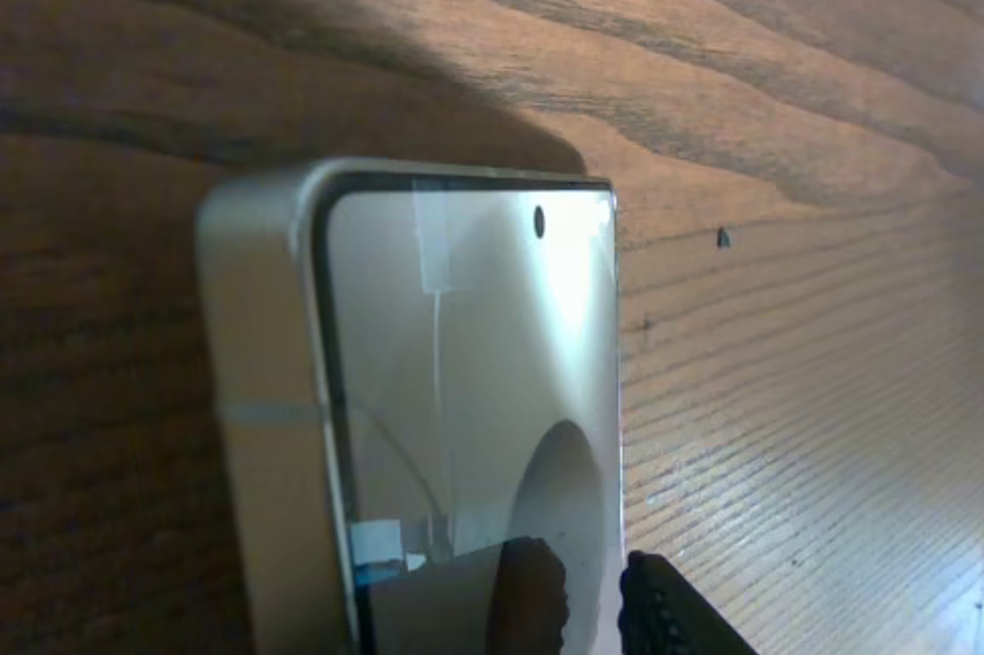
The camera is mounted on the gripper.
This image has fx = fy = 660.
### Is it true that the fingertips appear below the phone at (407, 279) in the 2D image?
Yes.

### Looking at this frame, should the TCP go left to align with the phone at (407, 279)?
Yes.

